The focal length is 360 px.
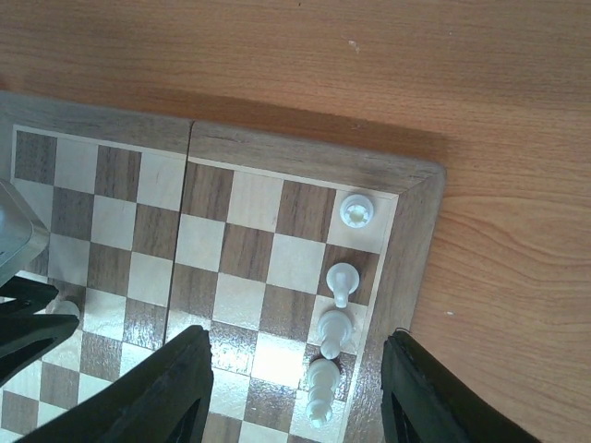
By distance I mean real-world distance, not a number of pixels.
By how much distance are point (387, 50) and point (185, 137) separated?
12.7cm

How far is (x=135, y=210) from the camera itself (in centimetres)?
22.0

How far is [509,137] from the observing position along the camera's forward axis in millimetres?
202

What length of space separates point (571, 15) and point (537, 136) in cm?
6.3

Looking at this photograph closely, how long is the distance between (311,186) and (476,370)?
15.3cm

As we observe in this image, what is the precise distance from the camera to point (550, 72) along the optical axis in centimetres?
19.5

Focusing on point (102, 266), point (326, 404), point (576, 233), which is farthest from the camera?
point (102, 266)

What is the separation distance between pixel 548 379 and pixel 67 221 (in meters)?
0.31

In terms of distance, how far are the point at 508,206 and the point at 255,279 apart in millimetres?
152

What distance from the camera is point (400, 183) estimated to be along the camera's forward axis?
0.629ft

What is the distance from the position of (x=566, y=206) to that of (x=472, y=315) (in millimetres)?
81

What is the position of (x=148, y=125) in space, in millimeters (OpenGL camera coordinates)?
(-87, 56, -212)

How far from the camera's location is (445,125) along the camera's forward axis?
8.16 inches

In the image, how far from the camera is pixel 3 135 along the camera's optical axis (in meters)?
0.23

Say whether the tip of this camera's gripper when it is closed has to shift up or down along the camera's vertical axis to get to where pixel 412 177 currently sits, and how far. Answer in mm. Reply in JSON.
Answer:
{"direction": "up", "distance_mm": 57}

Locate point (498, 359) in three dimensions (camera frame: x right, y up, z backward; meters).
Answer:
(0.124, -0.085, -0.219)

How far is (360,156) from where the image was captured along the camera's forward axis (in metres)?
0.19

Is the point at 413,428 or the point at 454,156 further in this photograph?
the point at 454,156

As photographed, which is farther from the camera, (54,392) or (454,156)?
(54,392)

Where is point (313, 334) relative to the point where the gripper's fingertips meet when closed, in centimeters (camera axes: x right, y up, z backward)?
(0.9, -3.3, -11.6)

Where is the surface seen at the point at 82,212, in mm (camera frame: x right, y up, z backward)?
(-135, 5, -227)

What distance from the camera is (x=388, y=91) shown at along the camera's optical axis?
21.0cm

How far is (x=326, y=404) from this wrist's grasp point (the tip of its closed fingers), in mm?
99

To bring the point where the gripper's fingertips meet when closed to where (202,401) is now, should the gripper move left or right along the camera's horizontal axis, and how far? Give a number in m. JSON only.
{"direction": "left", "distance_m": 0.023}

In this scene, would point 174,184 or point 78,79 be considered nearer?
point 174,184

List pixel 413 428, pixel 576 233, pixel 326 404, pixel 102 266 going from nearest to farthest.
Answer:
1. pixel 413 428
2. pixel 326 404
3. pixel 576 233
4. pixel 102 266

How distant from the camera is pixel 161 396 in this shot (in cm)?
6.1
